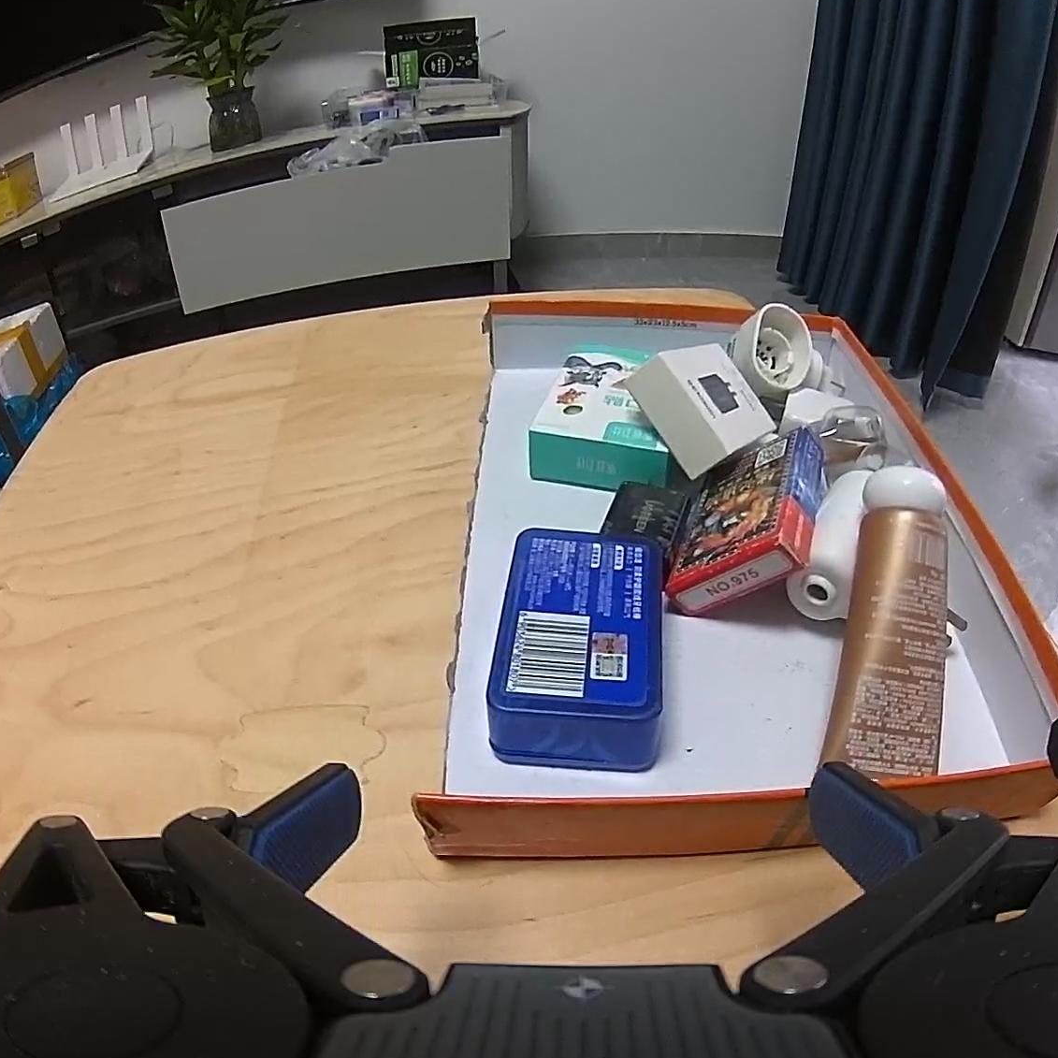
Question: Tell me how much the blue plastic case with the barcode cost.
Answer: The photo doesn't show what it cost, so I can't tell.

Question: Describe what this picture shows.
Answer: A black gripper with blue finger pads faces a wooden table holding a shallow orange-edged tray of small boxes, a bronze tube and other items, with a cabinet, a plant and a dark blue curtain behind.

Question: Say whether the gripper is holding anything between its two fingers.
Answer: No, it isn't holding anything.

Question: Find the depth of the tabletop near (198, 534).
Answer: ~32.7 cm

